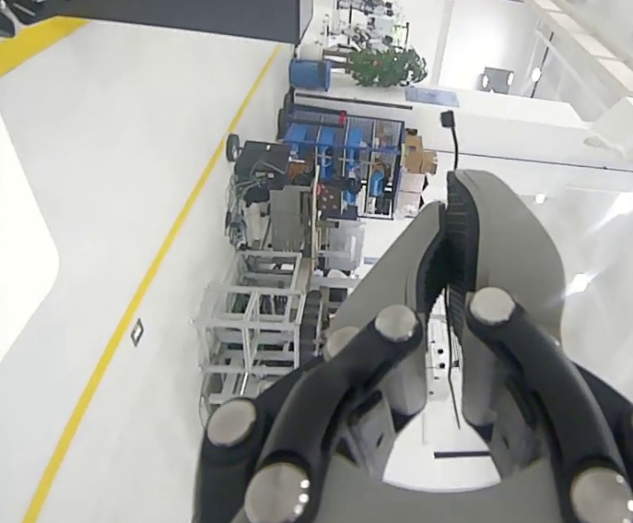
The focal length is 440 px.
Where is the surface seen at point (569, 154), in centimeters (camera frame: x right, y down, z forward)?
(329.3, -135.4, 504.6)

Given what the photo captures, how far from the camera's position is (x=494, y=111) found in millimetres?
5049

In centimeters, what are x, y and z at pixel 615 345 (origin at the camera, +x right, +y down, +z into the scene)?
(404.3, 120.9, 537.1)

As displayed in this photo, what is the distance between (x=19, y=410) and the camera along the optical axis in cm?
201.6

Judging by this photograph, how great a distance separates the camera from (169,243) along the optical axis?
3319mm

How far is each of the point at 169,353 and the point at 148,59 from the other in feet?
6.54

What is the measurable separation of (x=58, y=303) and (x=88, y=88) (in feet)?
3.16

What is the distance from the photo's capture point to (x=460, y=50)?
6589 millimetres

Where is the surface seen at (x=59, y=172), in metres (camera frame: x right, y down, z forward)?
(-1.060, -0.376, 2.088)

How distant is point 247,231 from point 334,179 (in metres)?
1.19

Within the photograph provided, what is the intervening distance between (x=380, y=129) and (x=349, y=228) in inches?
55.24

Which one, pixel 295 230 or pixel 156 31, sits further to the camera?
pixel 295 230

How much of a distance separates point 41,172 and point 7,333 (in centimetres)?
139.5

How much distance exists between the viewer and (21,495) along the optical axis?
2.06m

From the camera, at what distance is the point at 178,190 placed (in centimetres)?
335.9

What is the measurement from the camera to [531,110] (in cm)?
501.1

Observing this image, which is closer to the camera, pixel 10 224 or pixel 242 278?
pixel 10 224

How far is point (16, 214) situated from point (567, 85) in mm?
6521

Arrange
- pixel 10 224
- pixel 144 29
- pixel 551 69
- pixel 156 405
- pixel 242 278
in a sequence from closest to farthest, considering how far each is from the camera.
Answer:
pixel 10 224
pixel 144 29
pixel 156 405
pixel 242 278
pixel 551 69

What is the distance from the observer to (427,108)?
5231 mm

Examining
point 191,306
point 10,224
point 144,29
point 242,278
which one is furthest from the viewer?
point 242,278

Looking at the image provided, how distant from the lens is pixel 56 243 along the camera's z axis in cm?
213.5

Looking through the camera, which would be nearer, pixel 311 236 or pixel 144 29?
pixel 144 29
